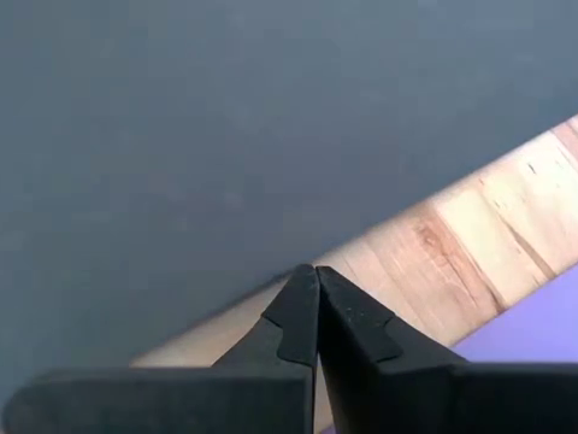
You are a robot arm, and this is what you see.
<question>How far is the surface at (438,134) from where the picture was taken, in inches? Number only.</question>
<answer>5.5</answer>
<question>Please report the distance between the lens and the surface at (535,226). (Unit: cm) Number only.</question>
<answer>13.2</answer>
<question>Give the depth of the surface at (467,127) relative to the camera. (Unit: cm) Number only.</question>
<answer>14.1</answer>
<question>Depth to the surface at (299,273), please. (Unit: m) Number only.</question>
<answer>0.100</answer>
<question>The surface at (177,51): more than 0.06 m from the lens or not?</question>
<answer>Yes.</answer>
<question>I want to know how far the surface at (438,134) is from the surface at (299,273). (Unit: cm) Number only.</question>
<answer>7.6</answer>
